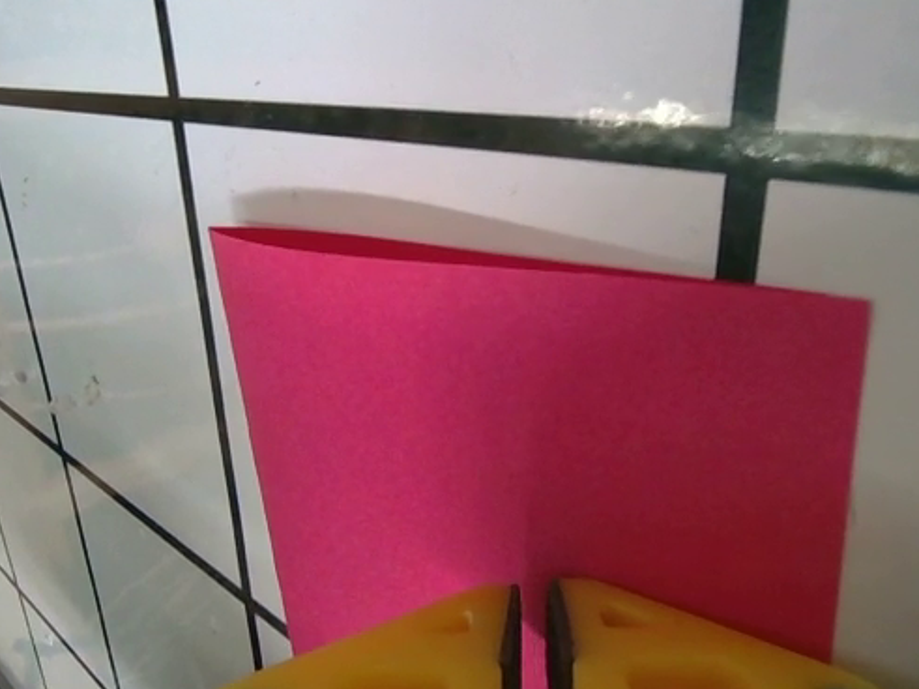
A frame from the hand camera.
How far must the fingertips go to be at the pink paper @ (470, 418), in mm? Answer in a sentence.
The straight-line distance between the gripper tips and the pink paper @ (470, 418) is 27 mm.
